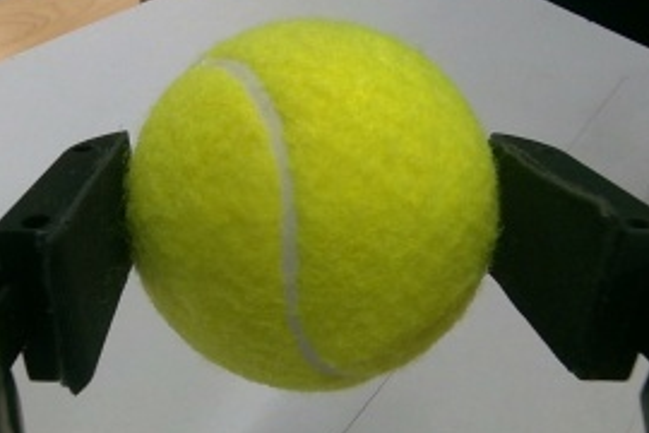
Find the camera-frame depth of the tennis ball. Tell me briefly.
Roughly 77 millimeters from the viewpoint.
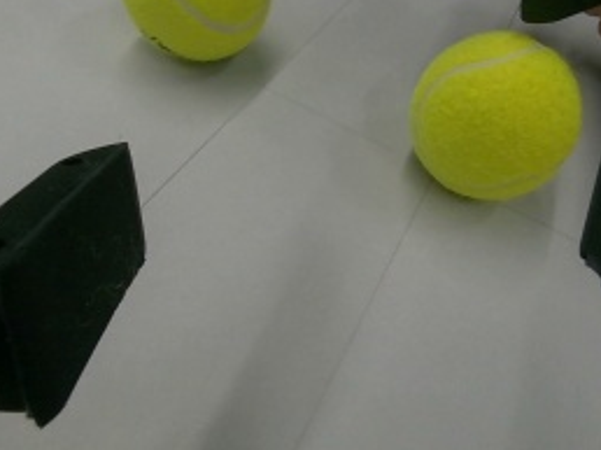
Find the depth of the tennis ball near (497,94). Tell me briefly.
Roughly 178 millimeters from the viewpoint.
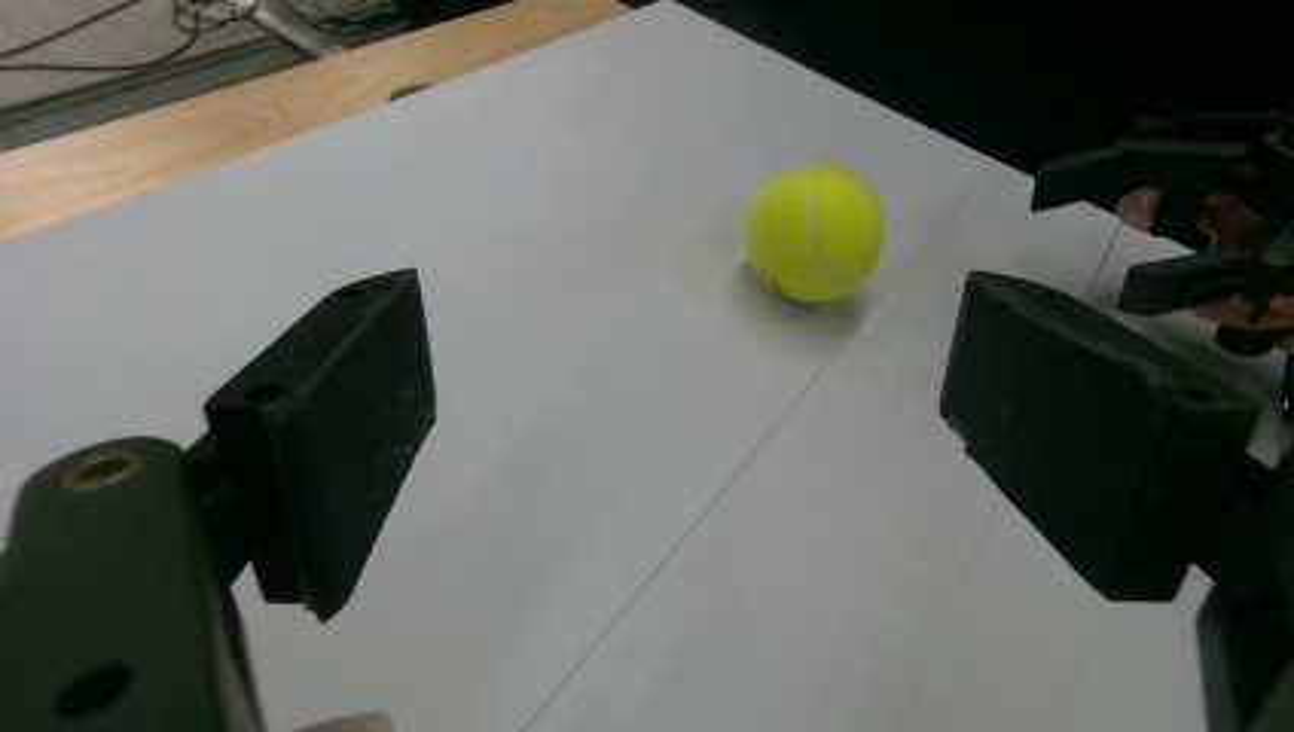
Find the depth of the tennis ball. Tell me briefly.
Roughly 299 millimeters from the viewpoint.
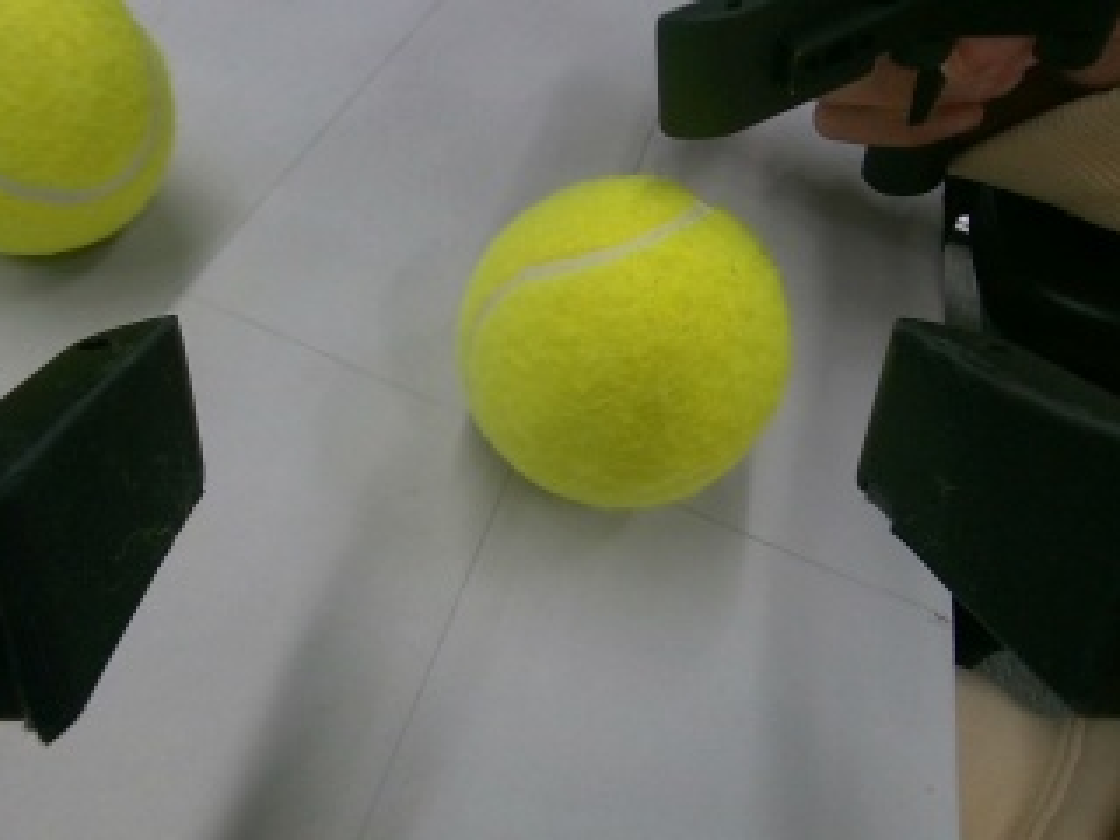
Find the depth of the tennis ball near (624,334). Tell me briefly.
Roughly 128 millimeters from the viewpoint.
